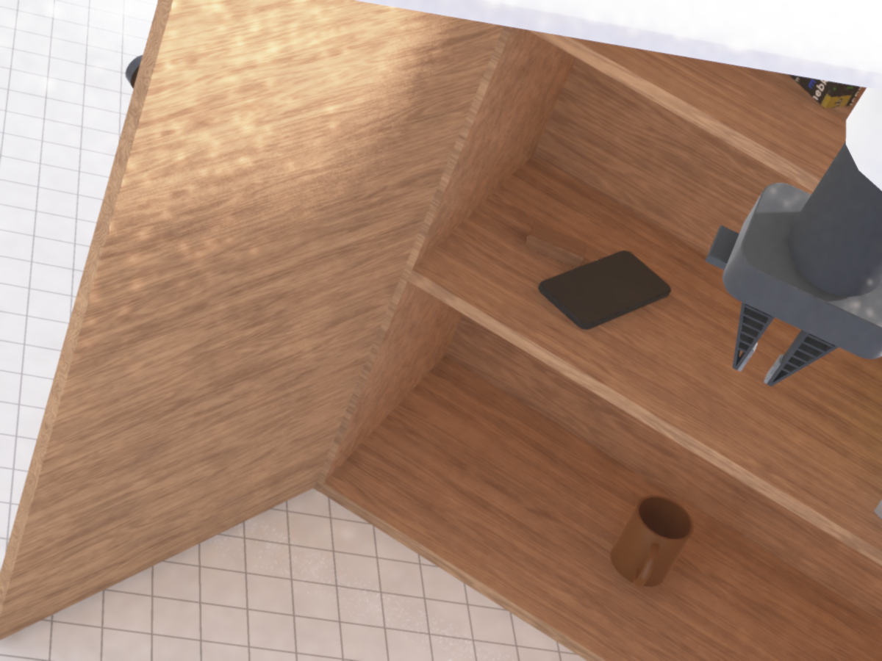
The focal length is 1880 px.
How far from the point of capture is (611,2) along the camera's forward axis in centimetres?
45.9

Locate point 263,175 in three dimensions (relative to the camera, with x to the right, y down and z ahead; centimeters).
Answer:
(-14.6, -12.8, 154.7)

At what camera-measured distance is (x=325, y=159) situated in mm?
1602

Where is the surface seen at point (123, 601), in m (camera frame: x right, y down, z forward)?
(-0.310, 0.265, 1.830)

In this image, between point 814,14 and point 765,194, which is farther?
point 765,194

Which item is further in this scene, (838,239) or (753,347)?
(753,347)

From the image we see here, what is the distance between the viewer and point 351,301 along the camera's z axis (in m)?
1.81

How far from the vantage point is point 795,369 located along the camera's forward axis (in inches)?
33.73

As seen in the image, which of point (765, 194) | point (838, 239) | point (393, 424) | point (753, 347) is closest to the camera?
point (838, 239)

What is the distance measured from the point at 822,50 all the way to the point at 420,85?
1110 mm

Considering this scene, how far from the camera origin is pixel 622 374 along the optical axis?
182.9 centimetres

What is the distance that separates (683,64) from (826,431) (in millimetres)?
420

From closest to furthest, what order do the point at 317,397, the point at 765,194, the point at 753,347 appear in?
the point at 765,194, the point at 753,347, the point at 317,397

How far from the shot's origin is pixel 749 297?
2.606ft

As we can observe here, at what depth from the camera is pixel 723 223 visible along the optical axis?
6.615ft

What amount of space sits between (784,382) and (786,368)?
1.07 meters

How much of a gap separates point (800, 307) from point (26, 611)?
1130 mm

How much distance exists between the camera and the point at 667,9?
476 millimetres

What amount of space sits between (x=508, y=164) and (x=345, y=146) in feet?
1.32

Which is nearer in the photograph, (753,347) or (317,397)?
(753,347)

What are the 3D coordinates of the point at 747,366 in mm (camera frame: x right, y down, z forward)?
(311, 37, 1909)

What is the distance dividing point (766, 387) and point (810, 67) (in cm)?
136.4

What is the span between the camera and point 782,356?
2.828 feet
